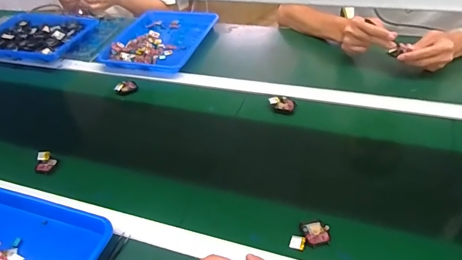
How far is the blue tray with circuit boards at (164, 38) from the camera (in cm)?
102.3
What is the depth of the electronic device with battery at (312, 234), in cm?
56.9
